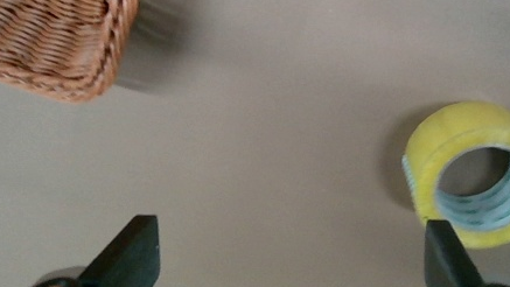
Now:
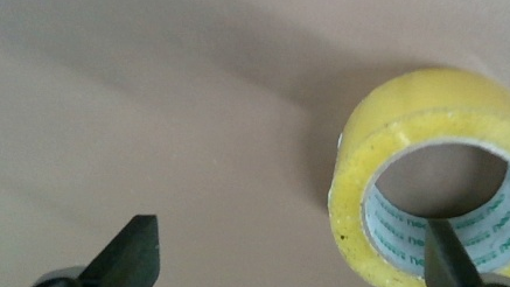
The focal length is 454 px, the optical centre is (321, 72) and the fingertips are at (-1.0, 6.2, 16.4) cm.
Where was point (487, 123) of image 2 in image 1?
[496, 133]
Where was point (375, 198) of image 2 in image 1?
[437, 190]
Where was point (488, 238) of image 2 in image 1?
[509, 198]
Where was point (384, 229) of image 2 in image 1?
[448, 208]
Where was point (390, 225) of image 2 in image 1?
[450, 206]
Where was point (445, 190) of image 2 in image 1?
[477, 176]
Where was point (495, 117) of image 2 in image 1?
[500, 128]
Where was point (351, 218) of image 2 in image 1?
[428, 205]
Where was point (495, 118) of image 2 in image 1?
[500, 129]
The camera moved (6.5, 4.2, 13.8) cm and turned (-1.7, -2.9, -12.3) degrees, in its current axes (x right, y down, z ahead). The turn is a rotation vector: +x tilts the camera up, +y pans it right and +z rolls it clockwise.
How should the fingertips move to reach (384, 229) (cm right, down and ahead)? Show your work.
In image 1: (448, 208)
Lens distortion: small
Corrected for the turn = (448, 208) rotated by (1.7, 2.9, 12.3) degrees = (441, 222)
Shift in x = 441 - 384 = 57 px
Pixels from centre = 441 - 321 = 120 px
Depth = (focal length * move right - pixels from centre * move ahead) / shift = (454 * 6.5 - 120 * 13.8) / 57 = (2951 - 1656) / 57 = 1295 / 57 = 22.7 cm
Right of the camera = (x - centre x) * depth / focal length = (384 - 321) * 22.7 / 454 = 3.1 cm
Down from the camera = (y - centre y) * depth / focal length = (229 - 72) * 22.7 / 454 = 7.9 cm
Offset = (right, down, depth) - fingertips = (3.1, 7.9, 22.7) - (-1.0, 6.2, 16.4) = (4.1, 1.7, 6.3) cm
Would the fingertips close on that exact spot? no
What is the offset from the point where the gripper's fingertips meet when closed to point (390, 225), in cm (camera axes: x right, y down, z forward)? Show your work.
In image 1: (450, 206)
Lens distortion: small
Corrected for the turn = (450, 206) rotated by (1.7, 2.9, 12.3) degrees = (443, 220)
Shift in x = 443 - 390 = 53 px
Pixels from centre = 443 - 321 = 122 px
Depth = (focal length * move right - pixels from centre * move ahead) / shift = (454 * 6.5 - 122 * 13.8) / 53 = (2951 - 1683.6) / 53 = 1267.4 / 53 = 23.9 cm
Right of the camera = (x - centre x) * depth / focal length = (390 - 321) * 23.9 / 454 = 3.6 cm
Down from the camera = (y - centre y) * depth / focal length = (225 - 72) * 23.9 / 454 = 8.1 cm
Offset = (right, down, depth) - fingertips = (3.6, 8.1, 23.9) - (-1.0, 6.2, 16.4) = (4.6, 1.9, 7.5) cm
Would the fingertips close on that exact spot? no
